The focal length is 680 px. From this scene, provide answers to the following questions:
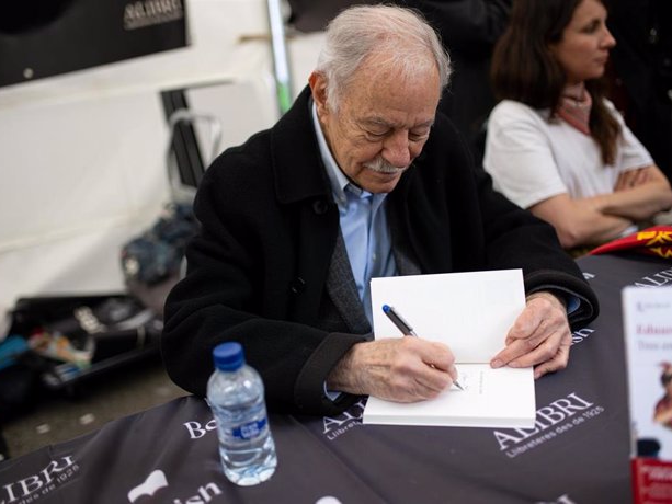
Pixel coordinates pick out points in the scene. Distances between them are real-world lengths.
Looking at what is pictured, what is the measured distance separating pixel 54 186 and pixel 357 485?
122 inches

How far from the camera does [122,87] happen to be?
12.0ft

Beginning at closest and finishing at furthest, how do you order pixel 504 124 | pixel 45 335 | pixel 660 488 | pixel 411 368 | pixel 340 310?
1. pixel 660 488
2. pixel 411 368
3. pixel 340 310
4. pixel 504 124
5. pixel 45 335

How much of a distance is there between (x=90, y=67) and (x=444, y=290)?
263cm

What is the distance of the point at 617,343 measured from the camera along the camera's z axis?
123cm

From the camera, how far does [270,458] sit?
985 millimetres

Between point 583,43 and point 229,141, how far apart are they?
240 cm

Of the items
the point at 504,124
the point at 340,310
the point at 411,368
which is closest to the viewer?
the point at 411,368

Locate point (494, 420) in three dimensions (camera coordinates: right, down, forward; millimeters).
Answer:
(238, 252, 1019)

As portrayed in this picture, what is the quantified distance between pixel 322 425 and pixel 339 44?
688 mm

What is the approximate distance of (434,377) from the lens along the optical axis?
1068 millimetres

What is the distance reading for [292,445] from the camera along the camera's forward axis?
103 cm

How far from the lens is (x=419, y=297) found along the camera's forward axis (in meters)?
1.20

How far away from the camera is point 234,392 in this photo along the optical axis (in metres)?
0.96

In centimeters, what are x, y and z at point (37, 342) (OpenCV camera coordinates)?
(-135, 41, 311)

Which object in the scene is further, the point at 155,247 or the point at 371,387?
the point at 155,247

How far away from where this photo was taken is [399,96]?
4.05 feet

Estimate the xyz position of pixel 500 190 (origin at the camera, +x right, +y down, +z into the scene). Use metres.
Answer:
(0.55, -0.21, 2.27)

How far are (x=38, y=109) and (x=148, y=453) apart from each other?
112 inches

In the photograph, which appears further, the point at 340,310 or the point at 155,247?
the point at 155,247

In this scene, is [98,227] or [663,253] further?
[98,227]

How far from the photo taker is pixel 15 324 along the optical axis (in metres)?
3.21

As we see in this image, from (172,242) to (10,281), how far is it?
2.88ft
